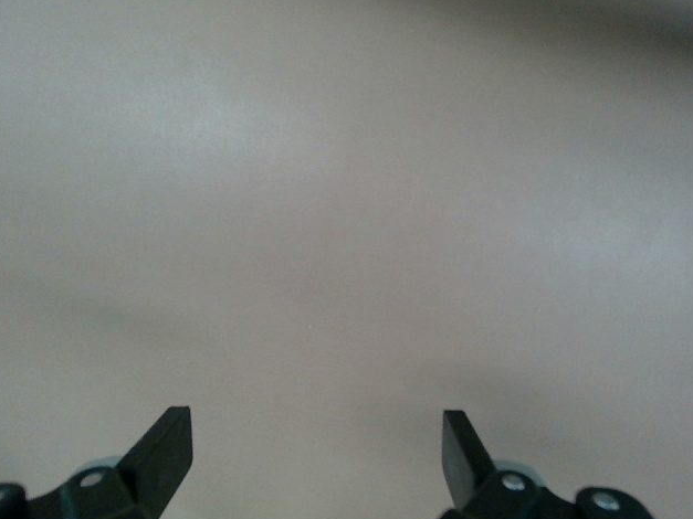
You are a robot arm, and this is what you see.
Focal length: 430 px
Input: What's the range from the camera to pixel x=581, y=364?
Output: 544 millimeters
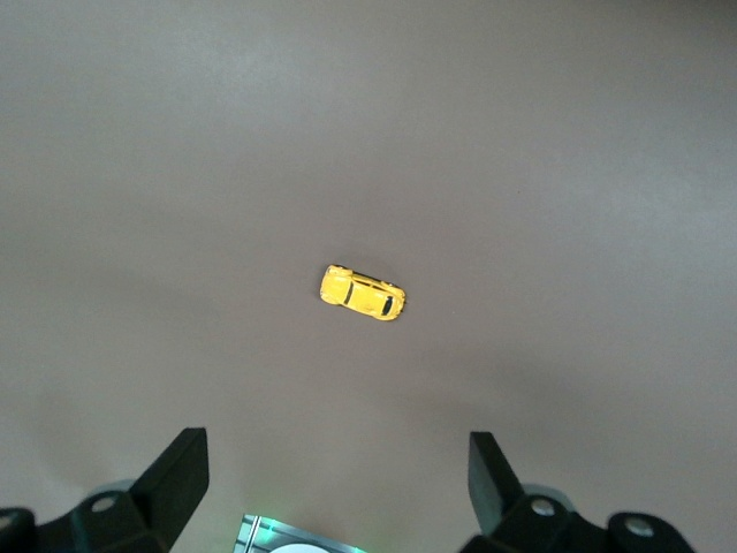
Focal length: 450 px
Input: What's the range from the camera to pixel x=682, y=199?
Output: 534 millimeters
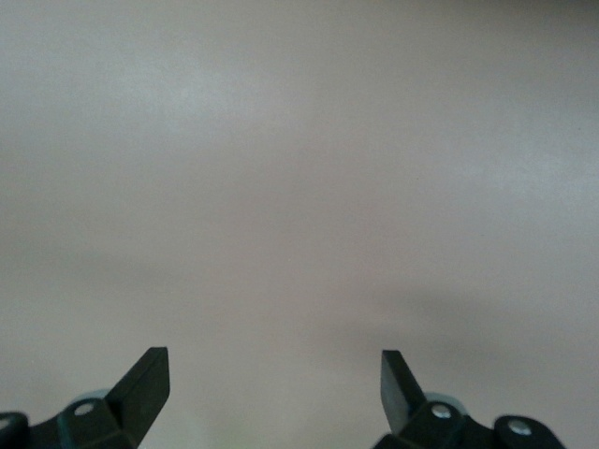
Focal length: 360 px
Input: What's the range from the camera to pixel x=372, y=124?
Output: 518 millimeters
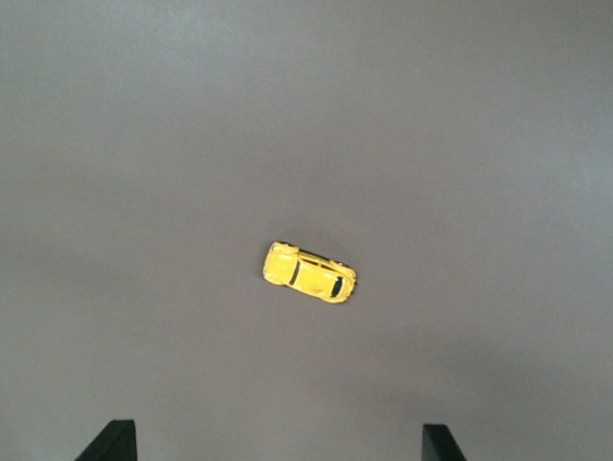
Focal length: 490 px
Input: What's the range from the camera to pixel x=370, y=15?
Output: 531 millimeters
